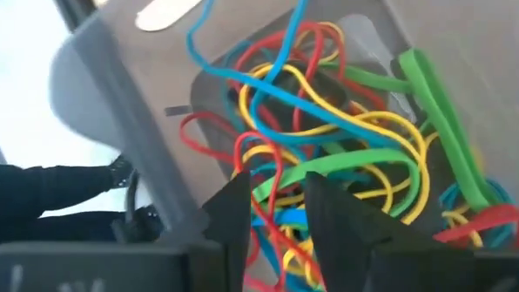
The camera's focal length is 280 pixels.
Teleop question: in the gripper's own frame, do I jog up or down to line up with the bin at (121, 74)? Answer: Shift up.
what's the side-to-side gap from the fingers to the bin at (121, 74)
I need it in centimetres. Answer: 9.7 centimetres to the left, more or less.
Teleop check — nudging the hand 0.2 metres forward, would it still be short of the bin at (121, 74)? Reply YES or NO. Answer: NO
